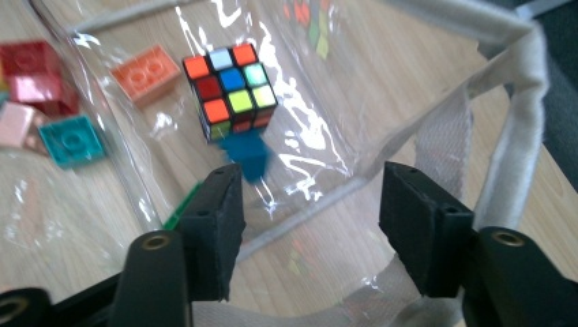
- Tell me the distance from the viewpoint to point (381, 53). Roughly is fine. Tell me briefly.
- About 0.33 meters.
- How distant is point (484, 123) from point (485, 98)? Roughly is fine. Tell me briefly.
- About 0.03 meters.
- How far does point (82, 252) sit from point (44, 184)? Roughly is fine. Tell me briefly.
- Roughly 0.06 meters in a straight line.
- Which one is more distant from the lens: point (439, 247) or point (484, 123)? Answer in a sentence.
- Point (484, 123) sits farther back.
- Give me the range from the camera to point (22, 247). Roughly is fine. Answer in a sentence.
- It's roughly 0.22 meters from the lens.
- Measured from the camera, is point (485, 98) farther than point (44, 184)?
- Yes.
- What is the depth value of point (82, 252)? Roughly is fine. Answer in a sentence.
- That's 0.23 meters.
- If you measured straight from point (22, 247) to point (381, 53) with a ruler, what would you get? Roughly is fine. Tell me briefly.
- About 0.37 meters apart.
